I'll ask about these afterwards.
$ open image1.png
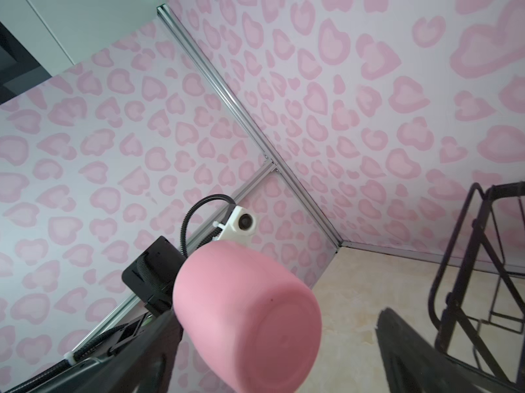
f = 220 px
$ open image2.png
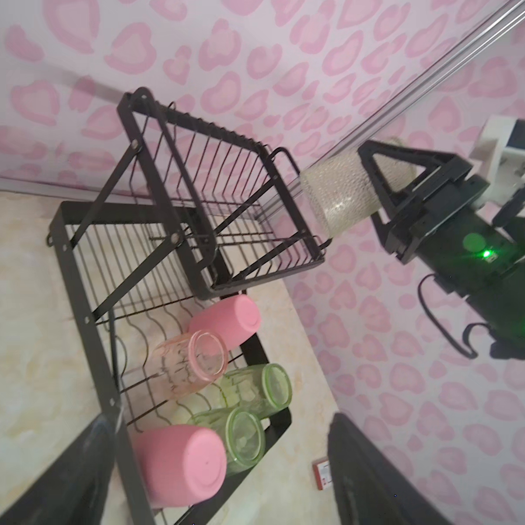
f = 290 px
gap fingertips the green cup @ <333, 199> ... 260 millimeters
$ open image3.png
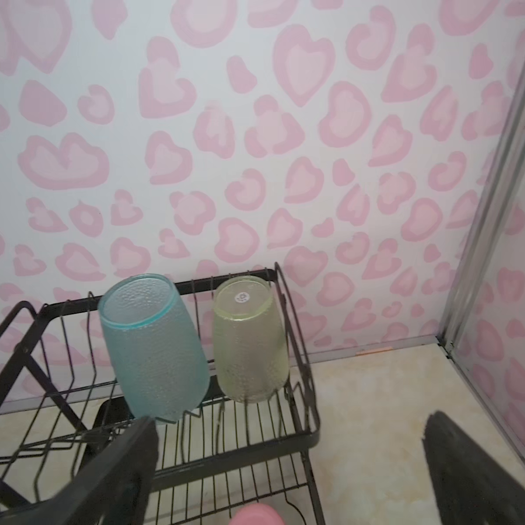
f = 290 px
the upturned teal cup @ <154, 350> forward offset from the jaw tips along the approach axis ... 115 millimeters
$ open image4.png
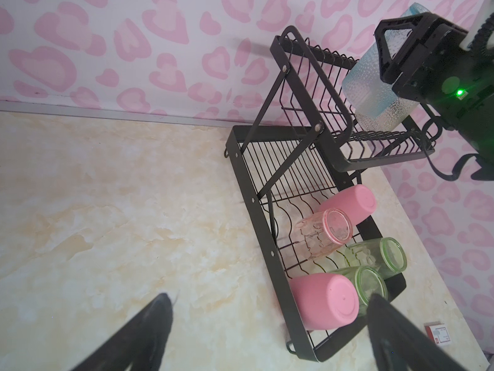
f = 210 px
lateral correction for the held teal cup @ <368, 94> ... Right
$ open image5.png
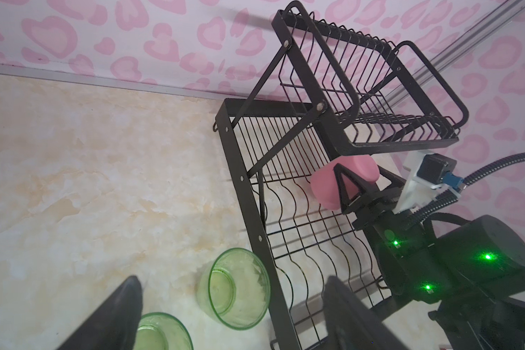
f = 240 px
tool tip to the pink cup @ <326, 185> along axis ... 311 millimeters
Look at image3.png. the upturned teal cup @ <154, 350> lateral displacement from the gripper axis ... Left 102 millimeters
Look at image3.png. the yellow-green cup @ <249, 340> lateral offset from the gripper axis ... Left 32 millimeters
